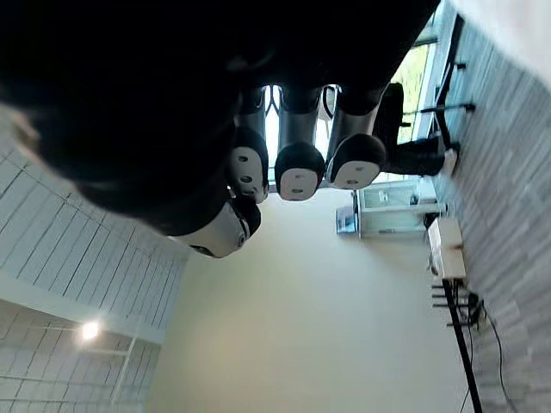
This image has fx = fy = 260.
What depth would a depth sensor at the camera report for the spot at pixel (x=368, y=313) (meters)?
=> 1.92 meters
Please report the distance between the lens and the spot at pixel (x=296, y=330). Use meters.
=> 1.95 meters
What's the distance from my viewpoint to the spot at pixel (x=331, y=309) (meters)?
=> 1.98 meters
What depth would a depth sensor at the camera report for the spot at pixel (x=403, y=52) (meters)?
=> 0.09 meters
